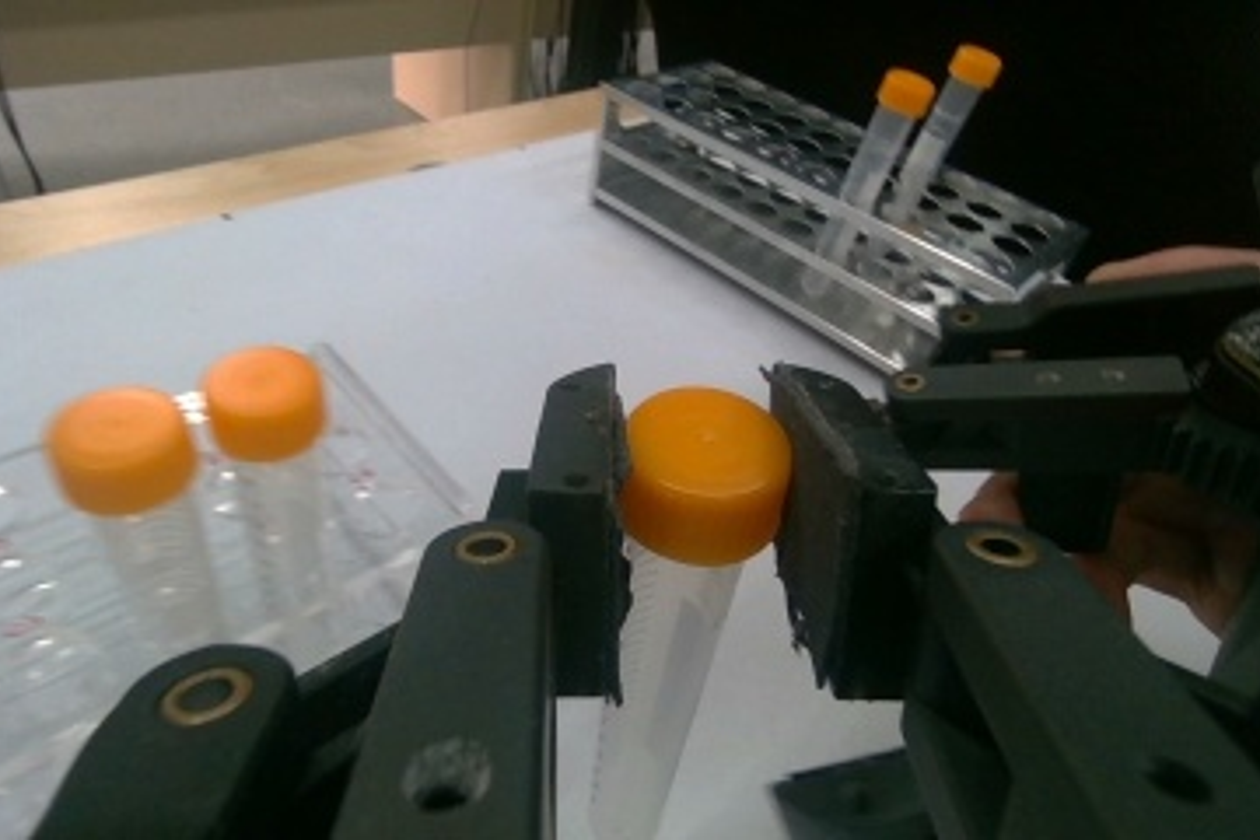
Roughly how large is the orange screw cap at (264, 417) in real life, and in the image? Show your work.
Real size ≈ 2.1 cm
Opposite edges: (264, 348), (264, 460)
Size in pixels = 460 − 348 = 112 px
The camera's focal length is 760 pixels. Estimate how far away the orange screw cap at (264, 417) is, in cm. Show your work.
Depth = focal length × real size / size in pixels = 760 × 2.1 / 112 = 14.2 cm
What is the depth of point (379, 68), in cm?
242.7
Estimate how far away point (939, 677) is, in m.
0.074
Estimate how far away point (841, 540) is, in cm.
8.0
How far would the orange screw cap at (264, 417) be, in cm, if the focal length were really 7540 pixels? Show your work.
Depth = focal length × real size / size in pixels = 7540 × 2.1 / 112 = 141.4 cm
